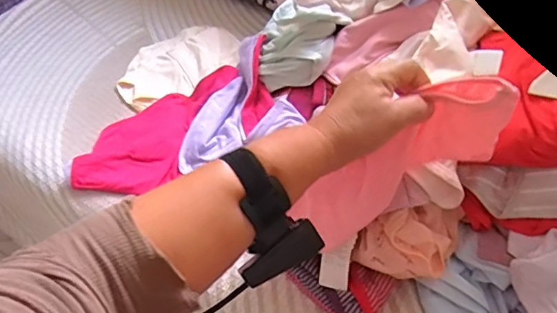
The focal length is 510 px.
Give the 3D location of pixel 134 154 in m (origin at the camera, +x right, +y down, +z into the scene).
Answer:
(-0.192, -0.002, 0.683)

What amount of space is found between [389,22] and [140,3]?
0.49 metres

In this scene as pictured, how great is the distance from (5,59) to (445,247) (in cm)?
73.8

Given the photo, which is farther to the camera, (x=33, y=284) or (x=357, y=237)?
(x=357, y=237)

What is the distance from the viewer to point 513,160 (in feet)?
1.70

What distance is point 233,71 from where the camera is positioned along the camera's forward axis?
0.77 m

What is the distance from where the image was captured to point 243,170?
386mm

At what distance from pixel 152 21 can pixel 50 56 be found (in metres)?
0.18

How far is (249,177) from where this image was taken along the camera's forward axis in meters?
0.38

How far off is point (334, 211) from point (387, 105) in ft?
0.50

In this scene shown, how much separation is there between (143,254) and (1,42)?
708 mm

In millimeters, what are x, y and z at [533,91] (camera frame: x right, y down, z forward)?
(262, -67, 525)

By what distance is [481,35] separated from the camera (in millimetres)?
612

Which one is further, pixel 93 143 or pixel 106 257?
pixel 93 143

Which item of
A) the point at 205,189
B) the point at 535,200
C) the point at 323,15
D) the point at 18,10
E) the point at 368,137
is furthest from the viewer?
the point at 18,10

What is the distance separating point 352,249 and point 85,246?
31.8 cm

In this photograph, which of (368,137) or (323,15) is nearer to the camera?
(368,137)

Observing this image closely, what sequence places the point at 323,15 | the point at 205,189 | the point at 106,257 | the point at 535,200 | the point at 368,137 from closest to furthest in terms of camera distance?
the point at 106,257 < the point at 205,189 < the point at 368,137 < the point at 535,200 < the point at 323,15

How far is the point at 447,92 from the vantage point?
0.43 metres

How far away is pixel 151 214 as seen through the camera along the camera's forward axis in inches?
13.30

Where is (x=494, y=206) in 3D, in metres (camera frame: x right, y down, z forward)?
(0.226, 0.052, 0.537)

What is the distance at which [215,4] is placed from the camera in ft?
3.15

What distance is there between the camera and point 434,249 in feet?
1.77
